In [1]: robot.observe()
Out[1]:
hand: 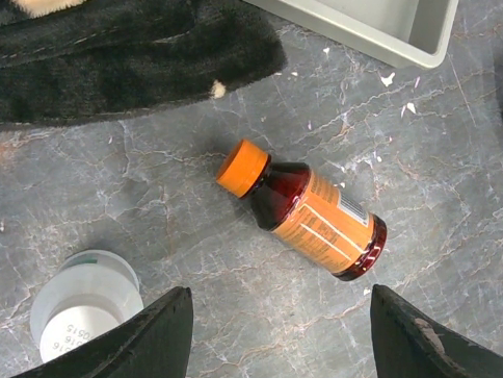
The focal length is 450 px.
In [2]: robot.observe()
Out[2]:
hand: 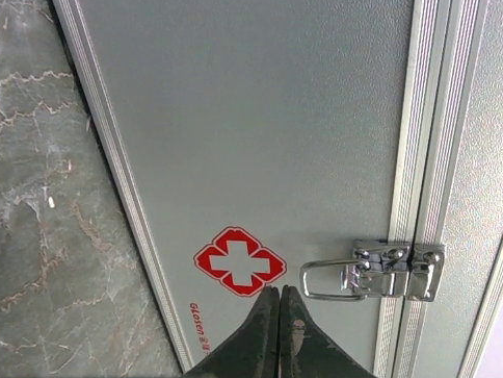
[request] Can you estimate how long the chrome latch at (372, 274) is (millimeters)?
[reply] Looks like 57 mm.
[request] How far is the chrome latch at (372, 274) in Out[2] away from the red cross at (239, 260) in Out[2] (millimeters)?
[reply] Just about 57 mm.
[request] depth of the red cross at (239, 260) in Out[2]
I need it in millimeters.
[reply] 194 mm.
